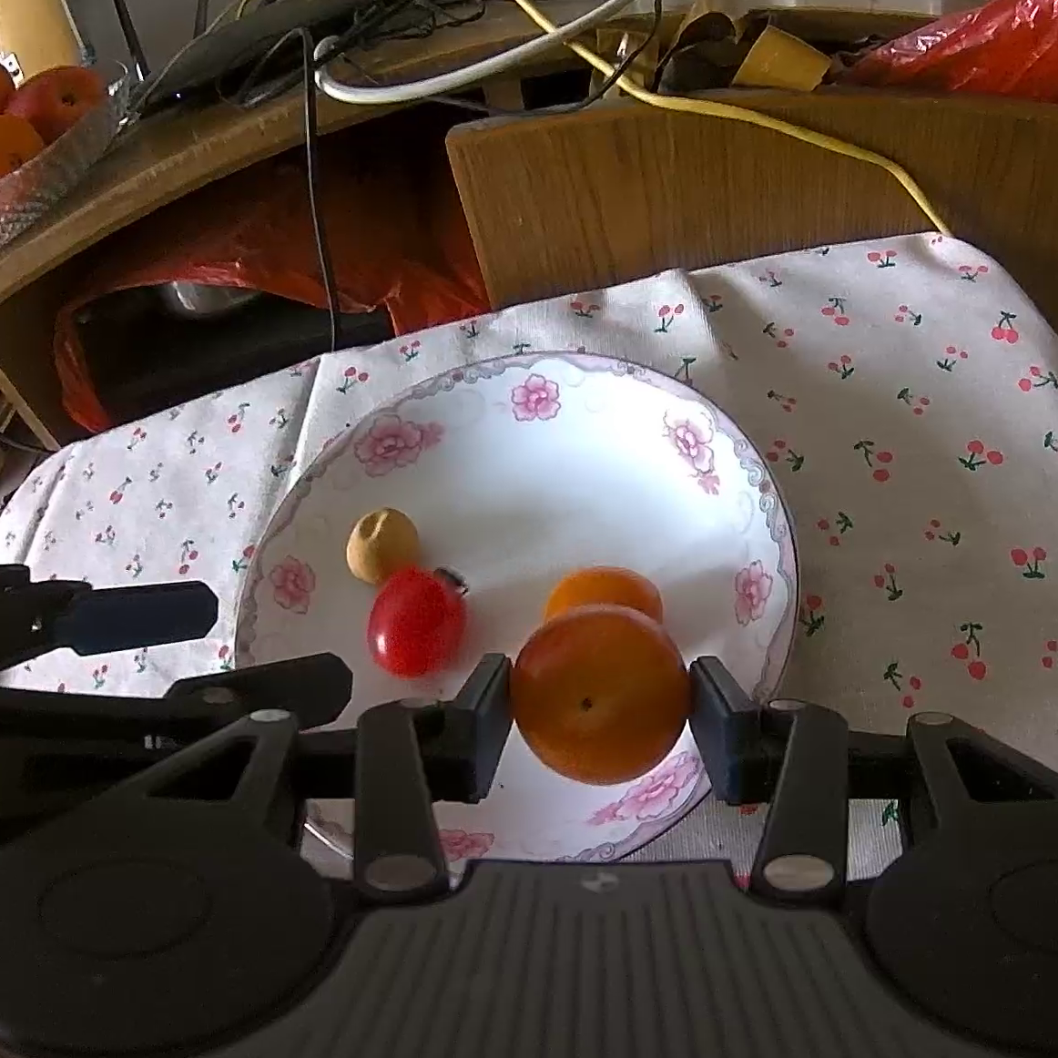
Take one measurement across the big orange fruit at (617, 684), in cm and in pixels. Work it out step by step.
True size ≈ 3.3 cm
Edge pixels: (522, 733), (679, 654)
Size in pixels = √((679 − 522)² + (733 − 654)²) = 176 px
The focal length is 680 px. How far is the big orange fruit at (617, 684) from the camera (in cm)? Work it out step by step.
Distance from the camera = focal length × true size ÷ size in pixels = 680 × 3.3 ÷ 176 = 12.8 cm
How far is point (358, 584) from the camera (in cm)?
22.9
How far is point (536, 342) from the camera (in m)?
0.29
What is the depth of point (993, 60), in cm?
21.0
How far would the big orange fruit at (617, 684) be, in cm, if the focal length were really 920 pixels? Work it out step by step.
Distance from the camera = focal length × true size ÷ size in pixels = 920 × 3.3 ÷ 176 = 17.2 cm
